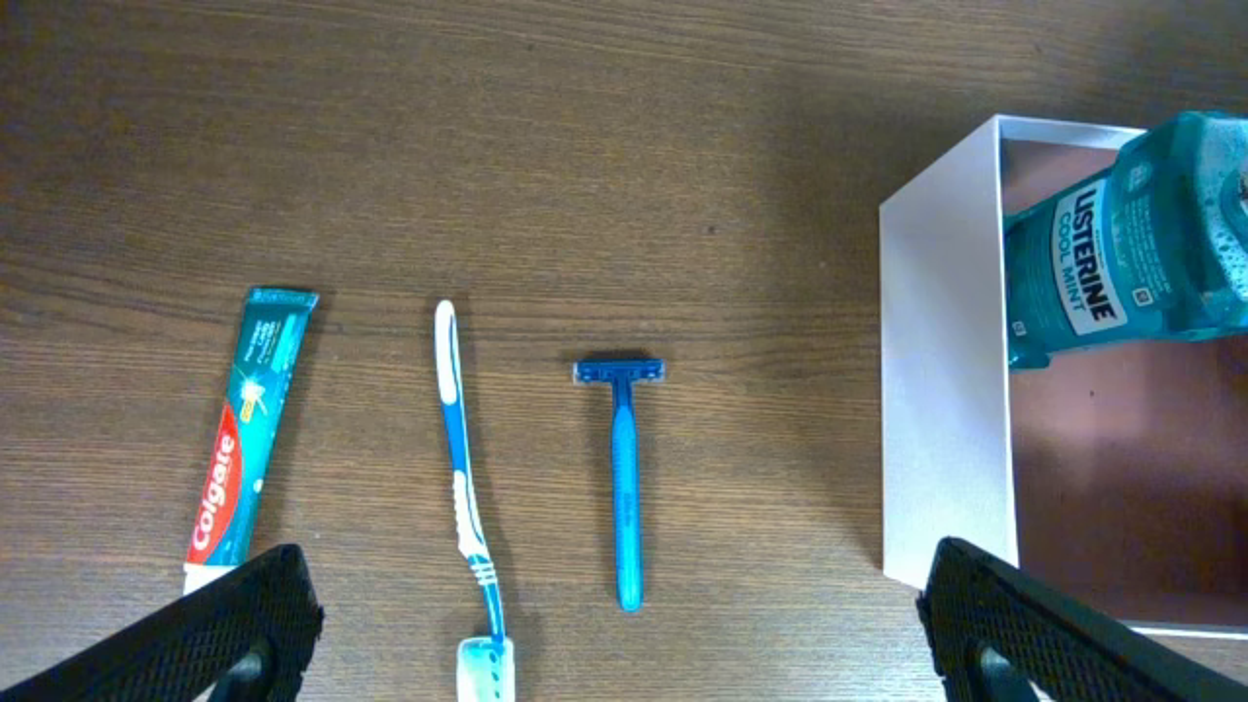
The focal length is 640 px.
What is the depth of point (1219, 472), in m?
0.327
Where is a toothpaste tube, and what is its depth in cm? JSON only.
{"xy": [279, 309], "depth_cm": 28.9}
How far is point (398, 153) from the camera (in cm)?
31.8
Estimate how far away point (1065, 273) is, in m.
0.249
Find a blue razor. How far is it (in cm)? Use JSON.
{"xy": [621, 373], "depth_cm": 29.8}
